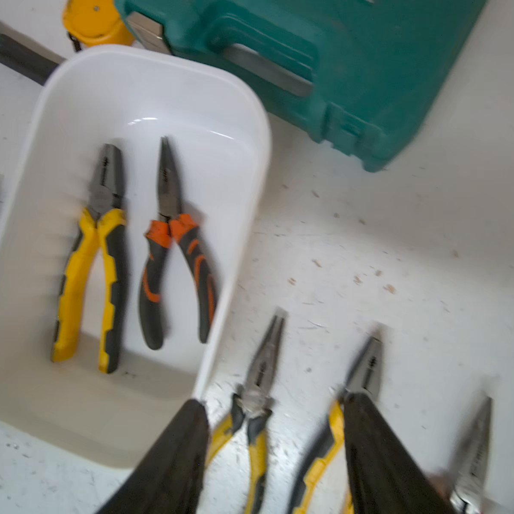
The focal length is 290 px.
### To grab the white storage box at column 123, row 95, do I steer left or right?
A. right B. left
B. left

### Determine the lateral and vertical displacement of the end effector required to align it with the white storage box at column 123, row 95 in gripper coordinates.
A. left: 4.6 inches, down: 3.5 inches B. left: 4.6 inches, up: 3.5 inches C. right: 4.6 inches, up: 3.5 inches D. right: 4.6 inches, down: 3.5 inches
B. left: 4.6 inches, up: 3.5 inches

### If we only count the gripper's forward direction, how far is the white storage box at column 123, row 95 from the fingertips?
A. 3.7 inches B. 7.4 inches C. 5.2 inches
B. 7.4 inches

